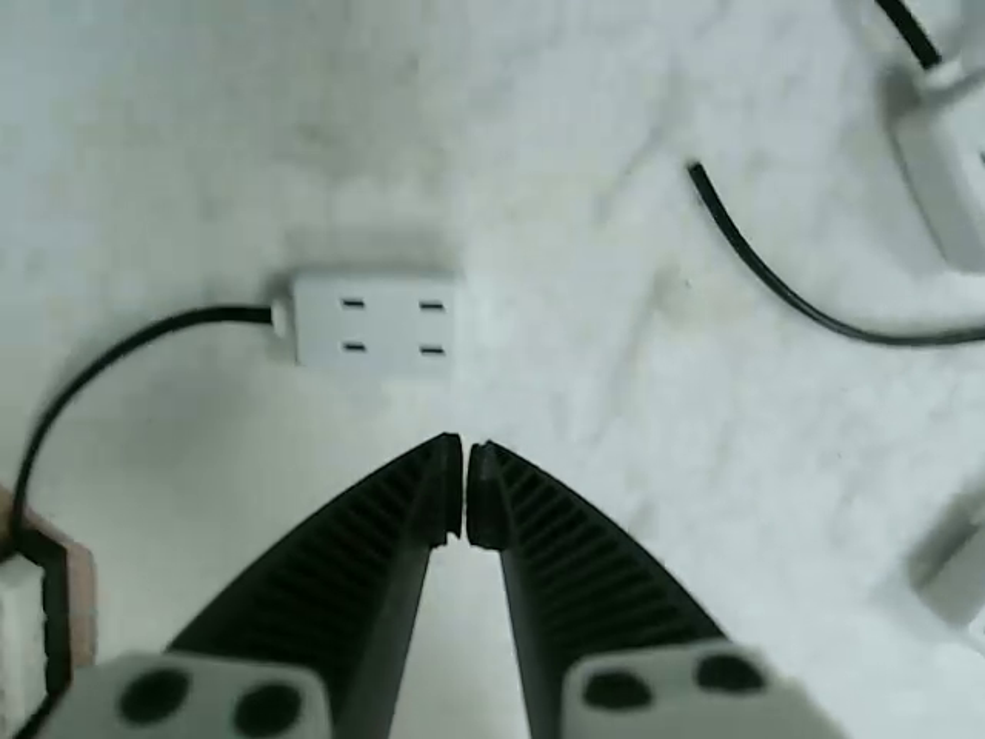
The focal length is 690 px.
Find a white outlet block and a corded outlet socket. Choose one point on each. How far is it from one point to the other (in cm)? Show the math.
White outlet block: at (22, 578), depth: about 21.5 cm
Corded outlet socket: at (385, 324), depth: about 18.9 cm
Difference in the image plane: about 14.0 cm
Depth difference = 21.5 - 18.9 = 2.6 cm
Straight-line distance = sqrt(difference in the image plane^2 + depth difference^2) = sqrt(14.0^2 + 2.6^2) = 14.2 cm
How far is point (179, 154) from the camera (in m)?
0.201
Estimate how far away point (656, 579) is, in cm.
9.5
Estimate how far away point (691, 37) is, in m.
0.195
